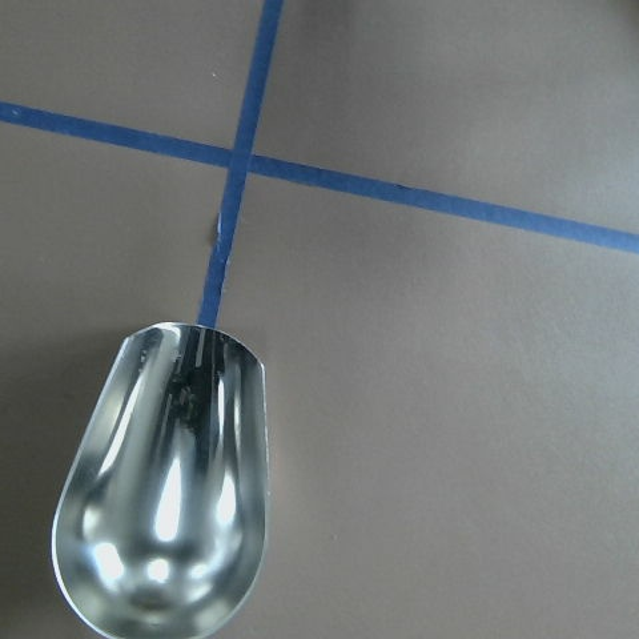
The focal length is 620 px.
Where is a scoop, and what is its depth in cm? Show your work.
Location: (160, 522)
Endpoints: (67, 481), (266, 481)
Span in the image = 266 - 67 = 199 px
Real span ≈ 9.5 cm
Depth = focal length · real span / span in the image = 620 · 9.5 / 199 = 29.6 cm
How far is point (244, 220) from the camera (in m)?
0.328
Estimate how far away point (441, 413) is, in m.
0.334
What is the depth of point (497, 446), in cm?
33.6
